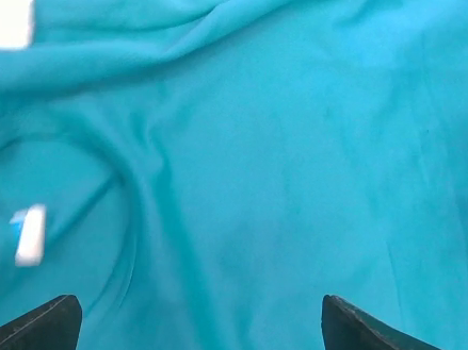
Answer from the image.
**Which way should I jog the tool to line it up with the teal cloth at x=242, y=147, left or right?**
Looks like right.

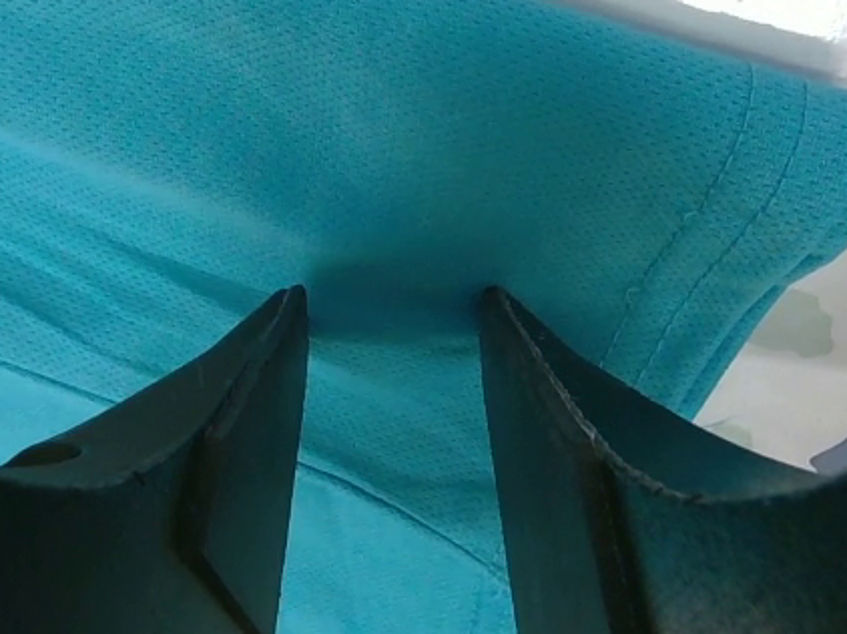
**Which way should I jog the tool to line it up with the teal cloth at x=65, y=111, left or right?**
Looks like left.

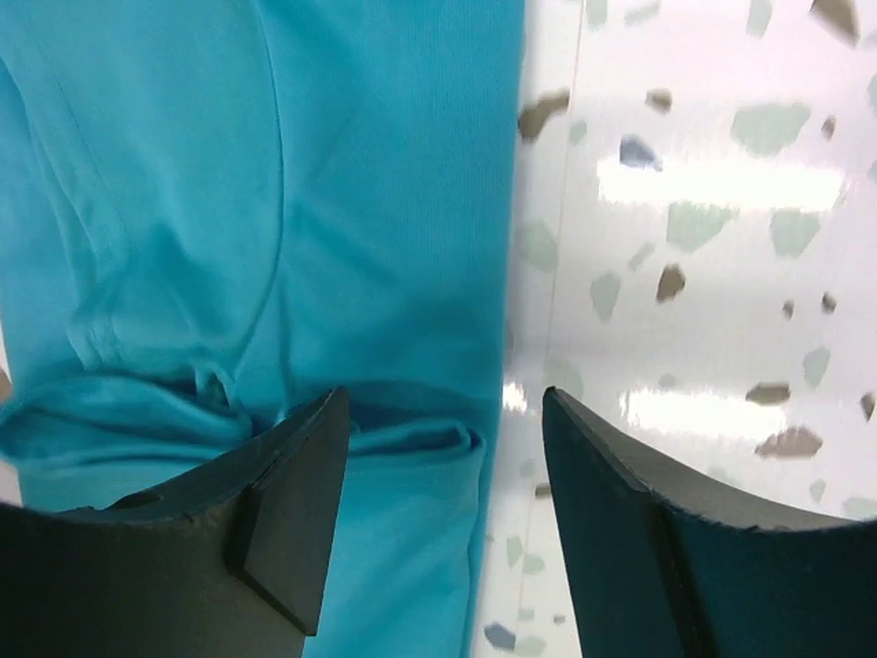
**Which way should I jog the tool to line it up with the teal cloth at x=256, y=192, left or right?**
Looks like left.

